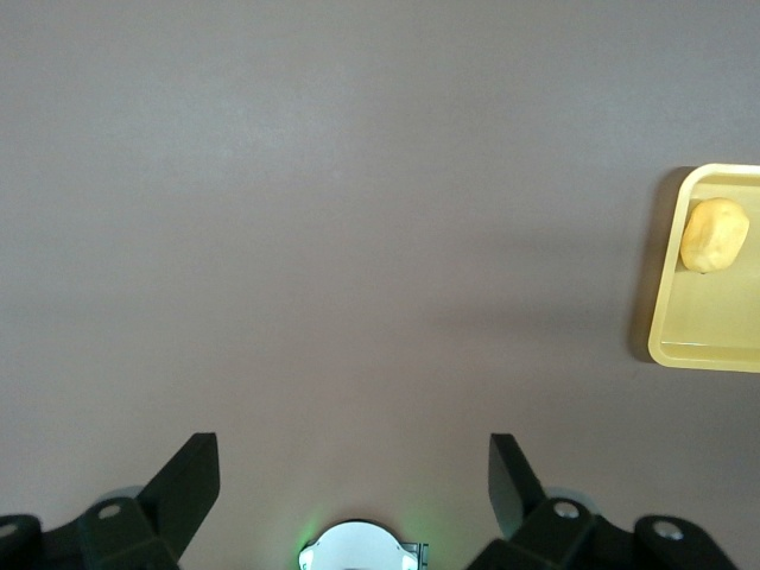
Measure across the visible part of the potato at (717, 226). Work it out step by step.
Actual span ≈ 9.2 cm
Opposite edges: (699, 272), (729, 199)
Span in pixels = sqrt((729 - 699)^2 + (272 - 199)^2) = 79 px
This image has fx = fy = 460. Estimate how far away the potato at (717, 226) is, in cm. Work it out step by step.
Distance from the camera = focal length * actual span / span in pixels = 460 * 9.2 / 79 = 53.6 cm
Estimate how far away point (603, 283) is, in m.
0.60
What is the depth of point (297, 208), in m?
0.60
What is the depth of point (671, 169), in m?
0.57
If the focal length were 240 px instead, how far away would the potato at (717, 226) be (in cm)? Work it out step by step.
Distance from the camera = focal length * actual span / span in pixels = 240 * 9.2 / 79 = 27.9 cm
